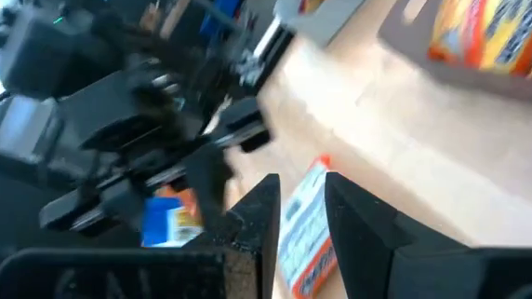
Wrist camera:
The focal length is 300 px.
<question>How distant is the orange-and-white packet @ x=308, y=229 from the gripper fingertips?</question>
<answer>It's 9.7 in.</answer>
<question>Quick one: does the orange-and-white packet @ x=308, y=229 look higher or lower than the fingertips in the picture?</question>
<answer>In the picture, the orange-and-white packet @ x=308, y=229 appears lower than the fingertips.</answer>
